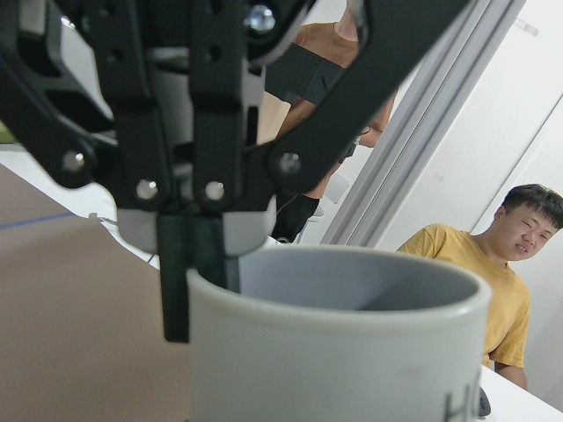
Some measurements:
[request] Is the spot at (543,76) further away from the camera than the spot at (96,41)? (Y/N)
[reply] Y.
